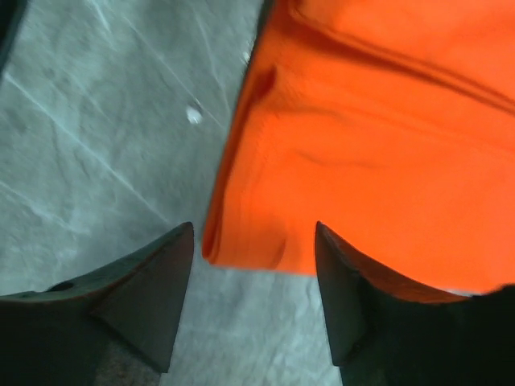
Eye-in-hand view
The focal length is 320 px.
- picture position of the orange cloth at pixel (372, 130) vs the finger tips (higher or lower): higher
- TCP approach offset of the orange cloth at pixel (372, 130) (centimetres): 5
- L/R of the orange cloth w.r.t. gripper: right
